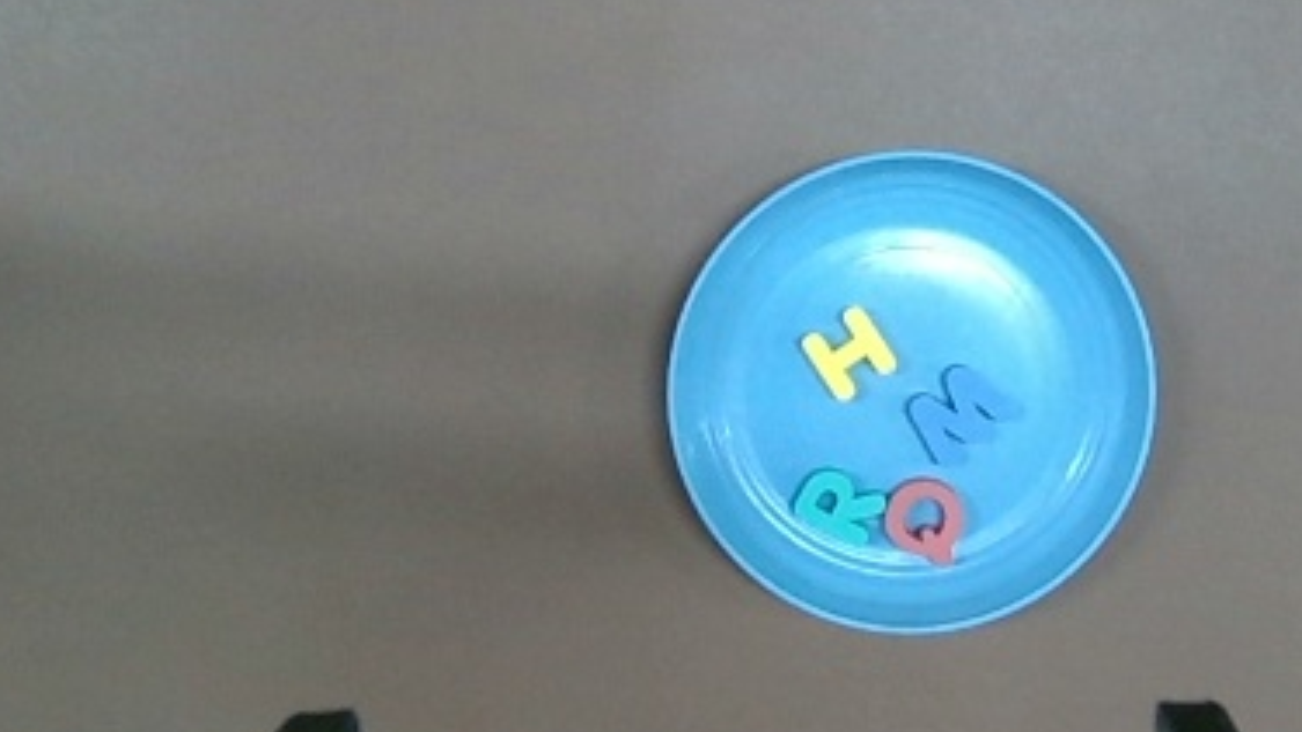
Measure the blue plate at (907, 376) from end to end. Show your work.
Real span ≈ 19.7 cm
Edges: (741, 563), (1082, 222)
Span in the image = √((1082 − 741)² + (563 − 222)²) = 482 px
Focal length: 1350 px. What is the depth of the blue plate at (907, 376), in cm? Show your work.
Distance from the camera = focal length × real span / span in the image = 1350 × 19.7 / 482 = 55.2 cm
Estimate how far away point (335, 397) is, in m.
0.564
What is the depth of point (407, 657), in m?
0.570
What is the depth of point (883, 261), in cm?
55.6
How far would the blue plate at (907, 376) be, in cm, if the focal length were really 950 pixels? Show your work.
Distance from the camera = focal length × real span / span in the image = 950 × 19.7 / 482 = 38.8 cm
